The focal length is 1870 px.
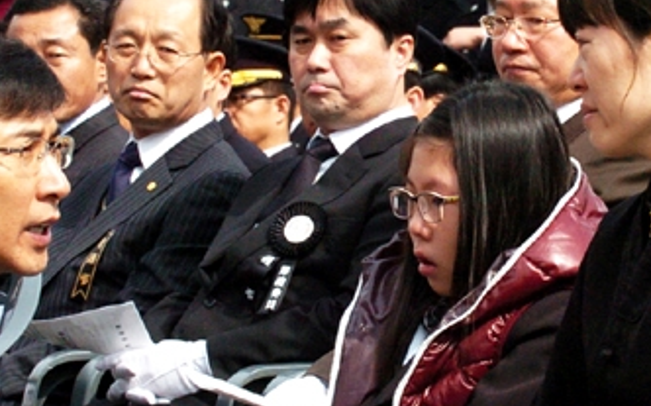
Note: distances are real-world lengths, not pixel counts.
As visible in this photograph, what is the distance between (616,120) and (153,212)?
6.91 feet

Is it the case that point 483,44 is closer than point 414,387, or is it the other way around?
point 414,387

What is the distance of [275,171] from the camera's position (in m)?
4.98

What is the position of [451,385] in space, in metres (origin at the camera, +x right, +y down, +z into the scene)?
(0.24, 0.35, 3.58)

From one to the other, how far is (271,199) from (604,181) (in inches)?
41.0

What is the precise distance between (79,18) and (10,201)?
3526 mm

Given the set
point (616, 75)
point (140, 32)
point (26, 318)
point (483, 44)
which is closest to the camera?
point (616, 75)

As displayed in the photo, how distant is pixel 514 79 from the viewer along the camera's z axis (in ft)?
15.0

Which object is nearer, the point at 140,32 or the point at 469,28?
the point at 140,32

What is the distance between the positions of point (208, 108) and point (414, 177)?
191 cm

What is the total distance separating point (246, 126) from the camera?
6842 millimetres

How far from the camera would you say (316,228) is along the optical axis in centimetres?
458

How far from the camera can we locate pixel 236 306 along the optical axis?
15.4ft

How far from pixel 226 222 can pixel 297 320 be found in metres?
0.54

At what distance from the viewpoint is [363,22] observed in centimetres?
492

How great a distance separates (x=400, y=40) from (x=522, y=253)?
5.10 feet

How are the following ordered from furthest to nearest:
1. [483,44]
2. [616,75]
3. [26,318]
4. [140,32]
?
[483,44] → [140,32] → [26,318] → [616,75]

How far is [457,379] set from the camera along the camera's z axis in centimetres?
358

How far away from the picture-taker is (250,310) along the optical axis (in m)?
4.66

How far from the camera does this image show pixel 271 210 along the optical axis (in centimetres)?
479

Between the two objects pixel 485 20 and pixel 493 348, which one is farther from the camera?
pixel 485 20

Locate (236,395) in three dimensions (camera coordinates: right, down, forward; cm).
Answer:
(-19, 40, 393)

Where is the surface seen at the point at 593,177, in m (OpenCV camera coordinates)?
(0.60, -0.06, 4.20)
